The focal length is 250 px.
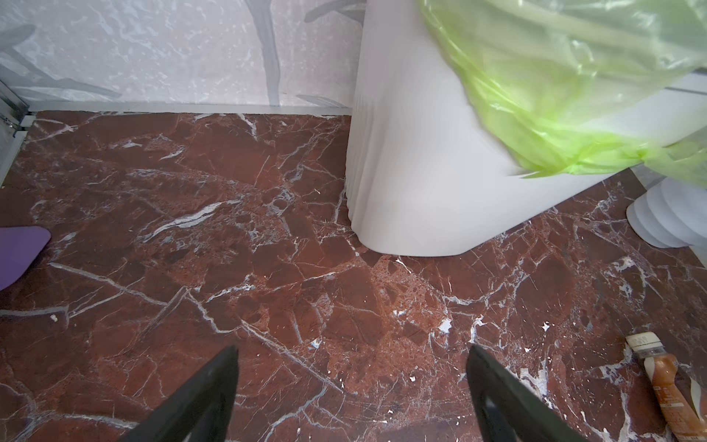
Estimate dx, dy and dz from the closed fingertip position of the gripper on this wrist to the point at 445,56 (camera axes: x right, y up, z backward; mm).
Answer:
(43, 121, -20)

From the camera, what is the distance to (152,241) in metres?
0.316

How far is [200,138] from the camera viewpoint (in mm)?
395

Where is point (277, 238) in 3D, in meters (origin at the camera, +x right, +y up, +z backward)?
(-0.105, -0.024, -0.346)

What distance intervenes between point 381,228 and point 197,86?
0.399m

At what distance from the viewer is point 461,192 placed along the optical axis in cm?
19.7

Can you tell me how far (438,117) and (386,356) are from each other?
269 mm

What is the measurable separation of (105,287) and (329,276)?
0.259m

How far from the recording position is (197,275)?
308 millimetres

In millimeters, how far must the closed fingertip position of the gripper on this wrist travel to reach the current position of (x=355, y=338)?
232

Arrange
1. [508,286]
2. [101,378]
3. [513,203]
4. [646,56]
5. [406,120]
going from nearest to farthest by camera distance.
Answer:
[646,56] → [406,120] → [513,203] → [101,378] → [508,286]

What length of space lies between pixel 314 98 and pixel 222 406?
1.603ft

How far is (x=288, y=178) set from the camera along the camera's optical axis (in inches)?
15.41

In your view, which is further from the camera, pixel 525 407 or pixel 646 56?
pixel 646 56

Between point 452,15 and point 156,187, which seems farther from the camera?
point 156,187

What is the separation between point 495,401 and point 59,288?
42.4 cm

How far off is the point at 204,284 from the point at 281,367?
13.3 cm

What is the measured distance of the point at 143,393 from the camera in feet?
0.828

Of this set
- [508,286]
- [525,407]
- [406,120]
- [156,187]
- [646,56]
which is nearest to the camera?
[525,407]

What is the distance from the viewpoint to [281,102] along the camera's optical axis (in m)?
0.478

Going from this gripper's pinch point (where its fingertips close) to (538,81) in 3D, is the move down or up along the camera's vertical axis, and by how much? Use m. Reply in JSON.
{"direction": "up", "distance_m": 0.105}

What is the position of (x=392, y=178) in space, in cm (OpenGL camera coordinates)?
(3.3, 3.1, -20.2)

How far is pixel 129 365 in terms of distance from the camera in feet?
0.853

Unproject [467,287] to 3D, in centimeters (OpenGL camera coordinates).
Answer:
(16.9, -9.2, -36.5)

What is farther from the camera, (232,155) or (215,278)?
(232,155)

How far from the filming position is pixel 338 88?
47.5 centimetres

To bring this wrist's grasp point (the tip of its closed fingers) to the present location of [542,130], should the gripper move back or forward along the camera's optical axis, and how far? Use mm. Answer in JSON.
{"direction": "forward", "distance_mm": 32}
